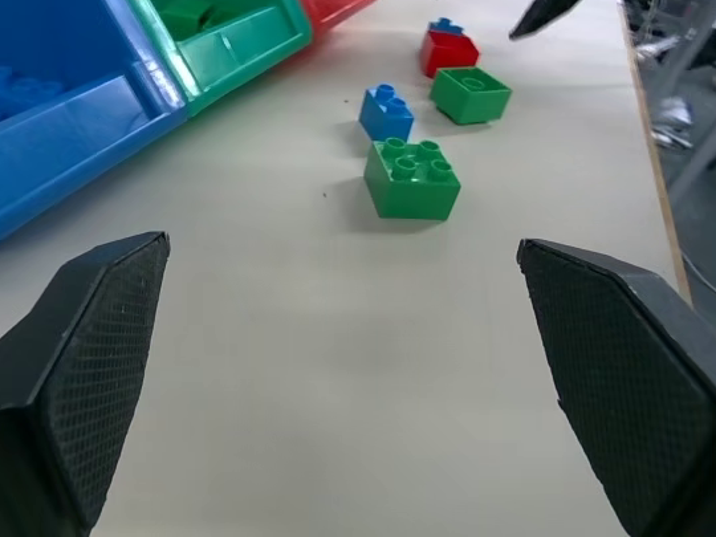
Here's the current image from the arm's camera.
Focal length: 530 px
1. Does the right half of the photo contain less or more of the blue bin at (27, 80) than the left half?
less
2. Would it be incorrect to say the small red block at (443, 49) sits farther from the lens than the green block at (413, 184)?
no
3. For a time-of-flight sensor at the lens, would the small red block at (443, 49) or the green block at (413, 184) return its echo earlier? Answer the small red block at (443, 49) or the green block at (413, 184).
the green block
